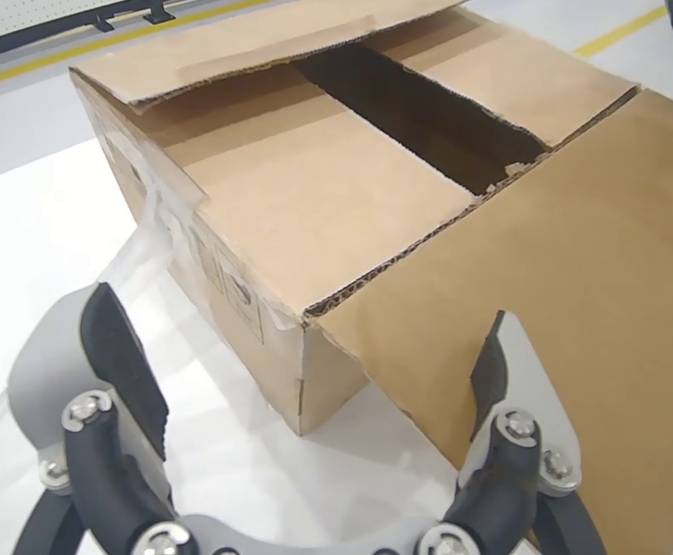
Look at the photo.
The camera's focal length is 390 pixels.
Measured from the camera, pixel column 322, row 384 is 8.2 inches away.
The real-world distance between pixel column 596, row 47 and pixel column 556, row 170 is approximately 114.7 inches.
Comparing how far pixel column 183, row 429 and pixel column 596, row 47 are from the camera, the farther is pixel column 596, row 47.
Between pixel column 556, row 170 and pixel column 333, row 212, the one that comes first in depth is pixel column 333, row 212.
By my estimate, pixel column 96, row 113 is 8.9 inches from the camera.
distance from pixel column 183, row 429 to pixel column 333, row 212 is roughly 7.6 inches
Relative to the camera, pixel column 326, row 96 sits at a depth of 8.9 inches.
The direct distance between pixel column 322, row 384 and pixel column 326, row 96 works out to 6.5 inches.
